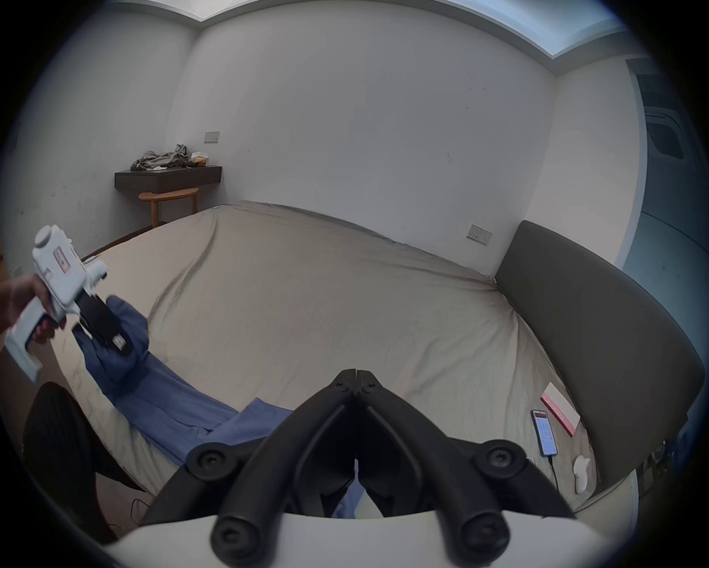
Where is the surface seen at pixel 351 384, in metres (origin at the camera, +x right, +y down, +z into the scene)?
(-0.001, 0.047, 0.093)

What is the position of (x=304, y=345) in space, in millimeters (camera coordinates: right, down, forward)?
(-114, 139, 462)

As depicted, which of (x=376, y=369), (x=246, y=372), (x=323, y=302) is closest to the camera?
(x=246, y=372)

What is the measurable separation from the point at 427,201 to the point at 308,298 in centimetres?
104.9

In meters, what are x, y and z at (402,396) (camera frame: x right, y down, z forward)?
(0.103, 0.239, 0.402)

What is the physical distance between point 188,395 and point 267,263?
0.534 m

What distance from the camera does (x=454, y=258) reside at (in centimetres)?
137.9

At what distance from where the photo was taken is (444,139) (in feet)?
3.388

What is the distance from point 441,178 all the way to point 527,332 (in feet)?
3.364

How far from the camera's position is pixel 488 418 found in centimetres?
37.6

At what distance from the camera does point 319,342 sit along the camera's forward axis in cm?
48.2

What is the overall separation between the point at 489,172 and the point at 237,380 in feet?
5.276

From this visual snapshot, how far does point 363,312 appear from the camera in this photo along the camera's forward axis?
63.0 centimetres

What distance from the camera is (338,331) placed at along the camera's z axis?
1.739ft

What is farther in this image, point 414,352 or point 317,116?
point 317,116

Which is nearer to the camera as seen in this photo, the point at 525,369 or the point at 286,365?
the point at 286,365

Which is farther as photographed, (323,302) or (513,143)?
(513,143)

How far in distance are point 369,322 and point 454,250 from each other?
1.064 m

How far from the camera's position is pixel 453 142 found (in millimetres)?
1026

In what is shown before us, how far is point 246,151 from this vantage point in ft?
4.091

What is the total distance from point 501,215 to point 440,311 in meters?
0.991

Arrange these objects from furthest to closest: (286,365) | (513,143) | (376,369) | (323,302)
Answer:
(513,143), (323,302), (376,369), (286,365)

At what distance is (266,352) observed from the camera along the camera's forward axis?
16.19 inches
